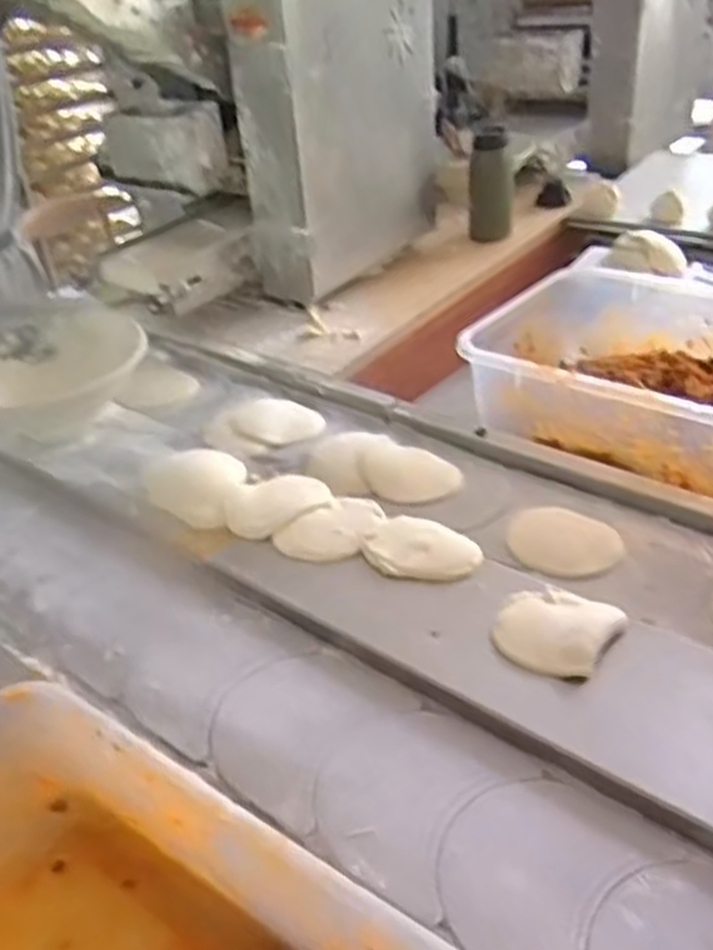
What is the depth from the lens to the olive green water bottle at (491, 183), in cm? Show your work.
Edge pixels: (491, 124), (491, 242)
Physical size across the view: about 18.6 cm
Apparent size = 242 - 124 = 118 px
Focal length: about 840 px
Depth = focal length * physical size / apparent size = 840 * 18.6 / 118 = 132.4 cm
